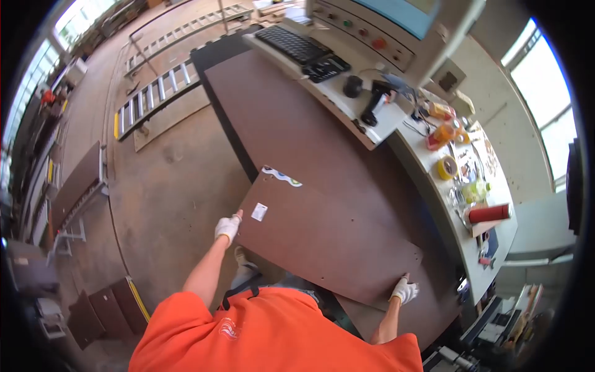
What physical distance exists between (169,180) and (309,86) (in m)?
1.629

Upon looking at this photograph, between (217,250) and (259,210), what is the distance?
228 mm

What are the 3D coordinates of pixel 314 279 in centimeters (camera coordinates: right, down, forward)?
(9.0, 34.4, 64.2)

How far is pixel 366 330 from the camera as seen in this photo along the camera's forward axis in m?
0.581

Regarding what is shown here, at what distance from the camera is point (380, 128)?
0.460m

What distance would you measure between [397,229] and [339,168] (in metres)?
0.353

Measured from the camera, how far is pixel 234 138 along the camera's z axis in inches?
31.32

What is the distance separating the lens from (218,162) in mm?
1617

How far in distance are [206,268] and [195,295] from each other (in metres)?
0.159

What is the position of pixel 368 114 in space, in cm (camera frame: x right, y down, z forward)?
(21.2, -19.4, 46.1)

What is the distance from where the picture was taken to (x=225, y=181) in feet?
5.251

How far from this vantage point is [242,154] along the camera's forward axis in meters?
0.776

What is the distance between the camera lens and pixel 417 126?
64.5cm

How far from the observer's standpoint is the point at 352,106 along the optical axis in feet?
1.551

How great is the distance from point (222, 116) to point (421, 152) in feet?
2.902

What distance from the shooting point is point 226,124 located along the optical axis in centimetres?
81.5

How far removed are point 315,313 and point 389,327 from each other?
0.288 metres

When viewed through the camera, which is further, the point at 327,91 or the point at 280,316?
the point at 327,91

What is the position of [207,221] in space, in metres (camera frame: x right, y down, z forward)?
(-0.712, 0.313, 1.531)
